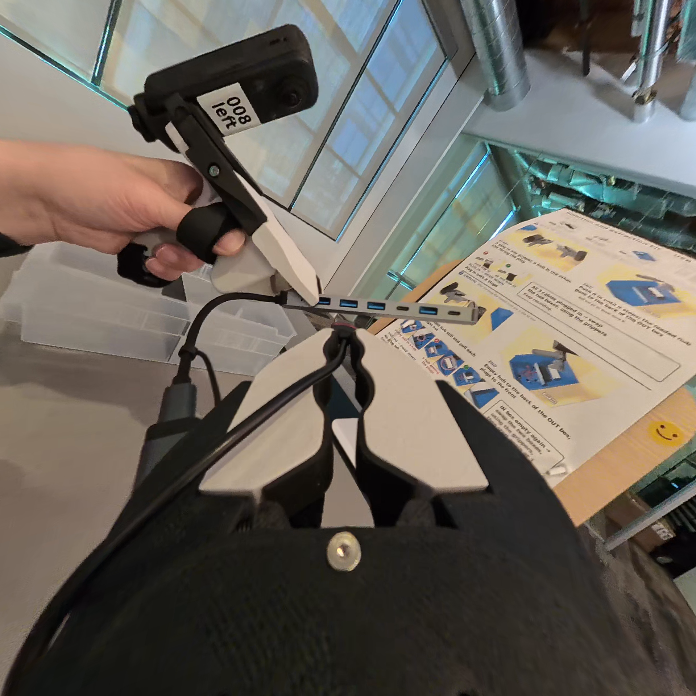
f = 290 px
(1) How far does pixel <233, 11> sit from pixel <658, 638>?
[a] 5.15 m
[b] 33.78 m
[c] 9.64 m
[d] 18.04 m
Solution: a
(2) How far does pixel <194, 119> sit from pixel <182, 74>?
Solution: 0.05 m
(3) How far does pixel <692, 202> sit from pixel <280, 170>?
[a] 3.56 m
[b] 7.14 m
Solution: a
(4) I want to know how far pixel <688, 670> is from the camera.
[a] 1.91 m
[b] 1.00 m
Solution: a
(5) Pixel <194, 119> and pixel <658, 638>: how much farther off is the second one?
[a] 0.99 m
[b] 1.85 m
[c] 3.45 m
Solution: b
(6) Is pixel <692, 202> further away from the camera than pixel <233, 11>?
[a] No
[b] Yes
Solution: b
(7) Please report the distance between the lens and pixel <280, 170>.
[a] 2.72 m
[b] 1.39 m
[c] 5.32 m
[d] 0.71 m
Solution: a
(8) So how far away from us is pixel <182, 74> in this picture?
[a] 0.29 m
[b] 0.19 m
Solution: b
